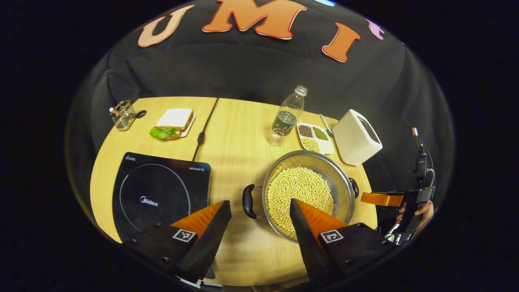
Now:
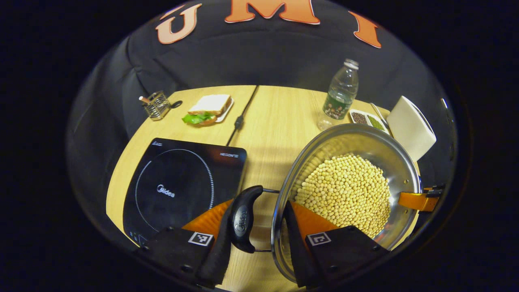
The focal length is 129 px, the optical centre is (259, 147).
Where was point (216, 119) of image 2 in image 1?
[181, 134]
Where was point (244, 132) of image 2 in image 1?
[206, 145]
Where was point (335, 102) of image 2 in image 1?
[281, 123]
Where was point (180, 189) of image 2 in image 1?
[161, 199]
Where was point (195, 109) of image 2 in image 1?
[161, 124]
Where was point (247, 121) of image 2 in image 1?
[208, 135]
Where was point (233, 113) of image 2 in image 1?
[195, 128]
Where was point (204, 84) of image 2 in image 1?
[168, 93]
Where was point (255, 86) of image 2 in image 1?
[216, 99]
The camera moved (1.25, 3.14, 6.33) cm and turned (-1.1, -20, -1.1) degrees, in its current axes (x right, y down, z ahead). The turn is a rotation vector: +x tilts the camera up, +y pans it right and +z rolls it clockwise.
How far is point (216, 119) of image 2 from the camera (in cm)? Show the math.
Match in image 1: (181, 134)
Lens distortion: too large to triangulate
Depth ≈ 34.5 cm
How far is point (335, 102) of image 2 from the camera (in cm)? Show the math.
Match in image 1: (281, 123)
Lens distortion: too large to triangulate
Depth ≈ 22.7 cm
